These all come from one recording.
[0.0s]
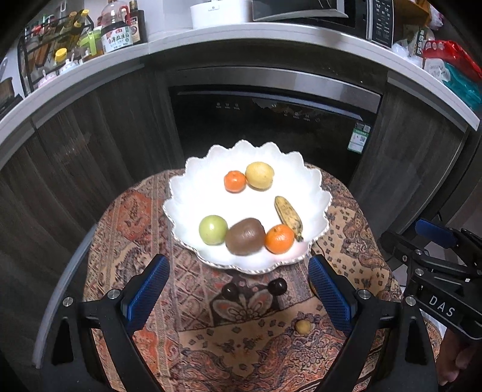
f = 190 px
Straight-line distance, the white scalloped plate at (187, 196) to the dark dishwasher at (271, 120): 30.4 cm.
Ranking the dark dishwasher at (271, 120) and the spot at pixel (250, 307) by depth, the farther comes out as the dark dishwasher at (271, 120).
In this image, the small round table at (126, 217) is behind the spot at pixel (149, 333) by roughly 15.0 cm.
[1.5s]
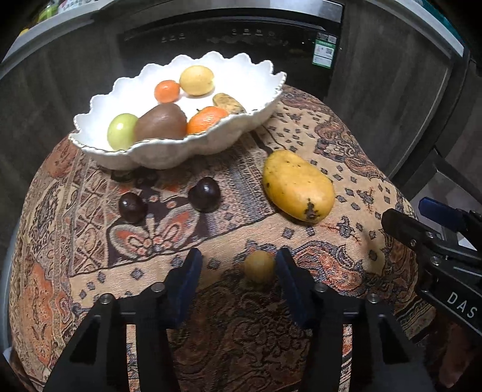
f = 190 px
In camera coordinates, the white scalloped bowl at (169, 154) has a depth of 13.2 cm.
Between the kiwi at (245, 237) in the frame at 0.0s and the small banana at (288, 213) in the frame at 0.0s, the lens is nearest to the kiwi.
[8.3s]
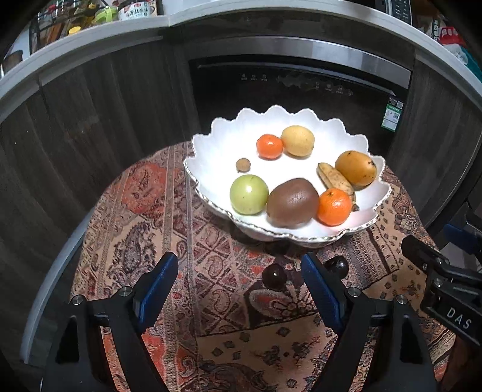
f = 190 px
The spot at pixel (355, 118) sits 36.3 cm from the camera.
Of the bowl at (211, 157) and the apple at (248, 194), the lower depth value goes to the apple.
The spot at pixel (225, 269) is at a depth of 20.0 cm.
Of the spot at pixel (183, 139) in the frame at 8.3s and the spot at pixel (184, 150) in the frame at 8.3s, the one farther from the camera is the spot at pixel (183, 139) in the frame at 8.3s.
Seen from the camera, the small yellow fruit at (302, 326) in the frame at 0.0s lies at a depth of 20.8 cm.
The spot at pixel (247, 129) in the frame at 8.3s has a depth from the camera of 32.3 cm.
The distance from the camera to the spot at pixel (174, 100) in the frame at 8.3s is 49.7 cm.
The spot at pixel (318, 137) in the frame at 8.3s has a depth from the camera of 31.1 cm.
